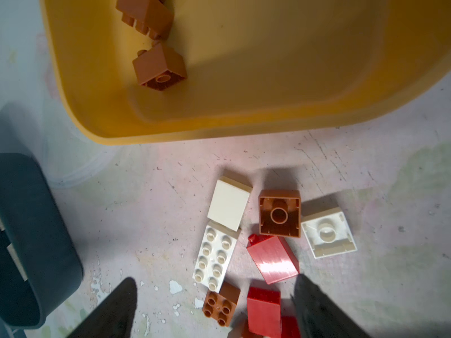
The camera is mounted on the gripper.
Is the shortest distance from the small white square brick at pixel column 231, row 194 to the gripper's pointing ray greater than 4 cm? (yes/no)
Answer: No.
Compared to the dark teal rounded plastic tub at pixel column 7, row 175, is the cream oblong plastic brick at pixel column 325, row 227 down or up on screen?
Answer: Down.
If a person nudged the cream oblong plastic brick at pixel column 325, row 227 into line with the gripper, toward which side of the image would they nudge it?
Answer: Left.
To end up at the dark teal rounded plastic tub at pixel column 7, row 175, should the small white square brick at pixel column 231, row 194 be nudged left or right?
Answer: Left.
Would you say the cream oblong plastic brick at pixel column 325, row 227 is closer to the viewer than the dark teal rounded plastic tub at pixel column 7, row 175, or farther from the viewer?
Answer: Closer.
